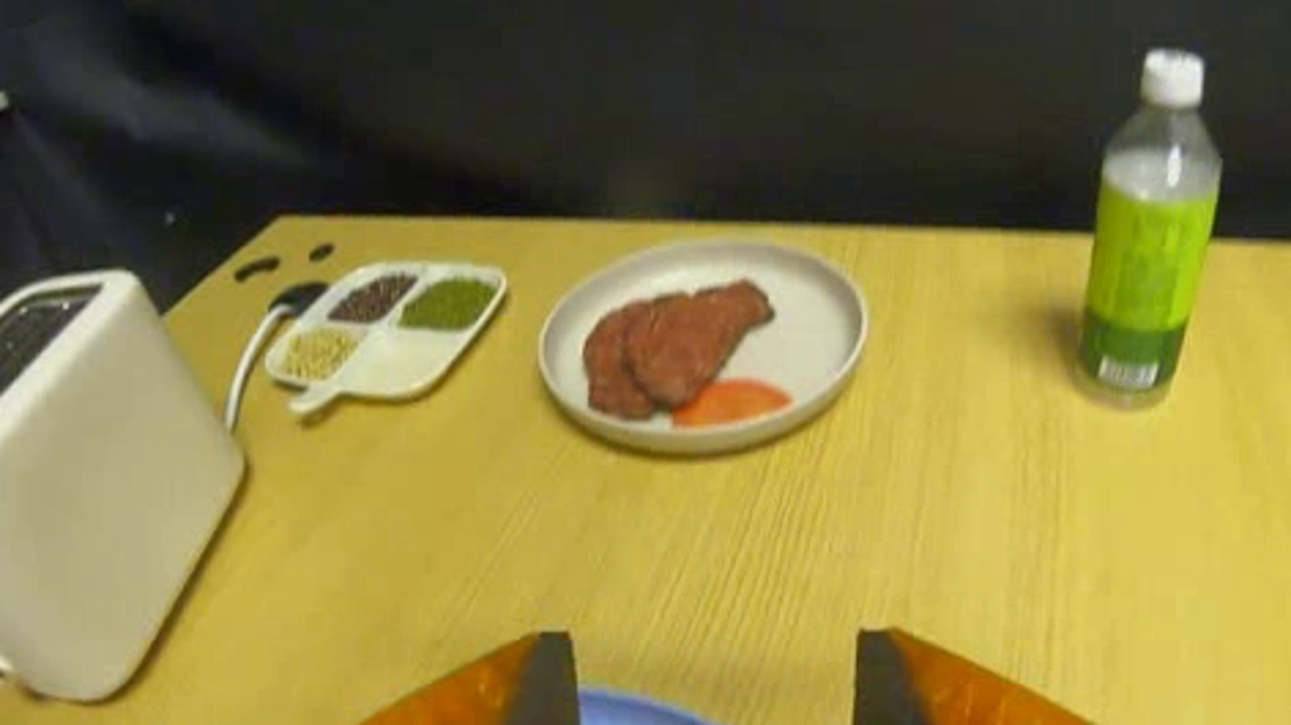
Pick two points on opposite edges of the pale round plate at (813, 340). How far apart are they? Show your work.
Real span ≈ 20.0 cm
Opposite edges: (540, 346), (862, 346)
Span in the image = 862 - 540 = 322 px
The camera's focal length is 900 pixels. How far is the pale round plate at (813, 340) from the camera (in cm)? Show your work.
Depth = focal length · real span / span in the image = 900 · 20.0 / 322 = 55.9 cm
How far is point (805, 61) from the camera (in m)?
0.646
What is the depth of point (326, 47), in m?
0.733
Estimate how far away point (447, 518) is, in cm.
44.5
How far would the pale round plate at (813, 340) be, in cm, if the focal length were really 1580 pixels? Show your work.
Depth = focal length · real span / span in the image = 1580 · 20.0 / 322 = 98.1 cm
